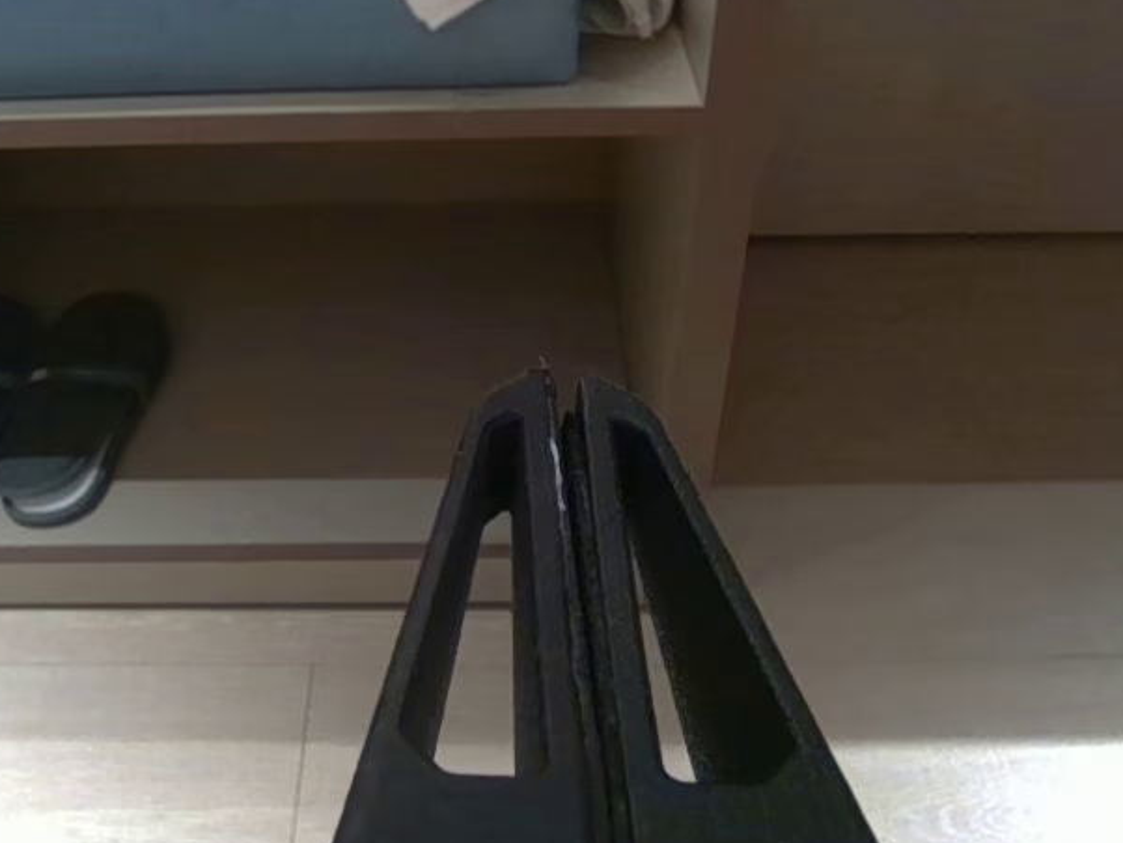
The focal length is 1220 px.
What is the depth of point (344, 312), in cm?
114.9
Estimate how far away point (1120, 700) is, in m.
0.89
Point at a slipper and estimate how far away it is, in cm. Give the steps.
Position in the image: (81, 407)
Opposite edges: (26, 382), (130, 434)
Size in pixels = sqrt((130 - 26)**2 + (434 - 382)**2) = 116 px
Real size ~ 10.2 cm
Distance from the camera = focal length * real size / size in pixels = 1220 * 10.2 / 116 = 107.3 cm
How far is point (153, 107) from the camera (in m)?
0.71
